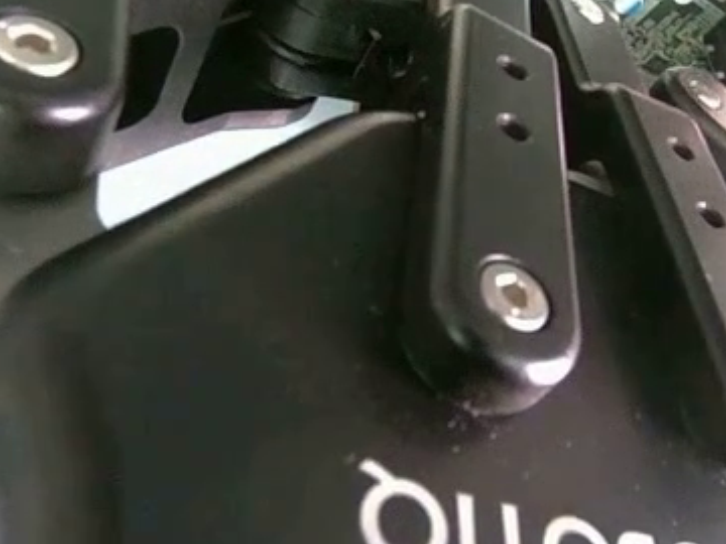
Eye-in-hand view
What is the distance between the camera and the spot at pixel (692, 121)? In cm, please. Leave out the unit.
11.3

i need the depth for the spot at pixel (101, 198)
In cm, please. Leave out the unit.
8.7

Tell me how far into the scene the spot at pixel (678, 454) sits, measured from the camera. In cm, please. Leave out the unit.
7.6

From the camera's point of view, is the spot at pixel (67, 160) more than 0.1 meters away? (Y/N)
N

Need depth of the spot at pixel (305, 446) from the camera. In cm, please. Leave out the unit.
6.4

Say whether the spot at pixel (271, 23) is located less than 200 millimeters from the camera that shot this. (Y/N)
Y

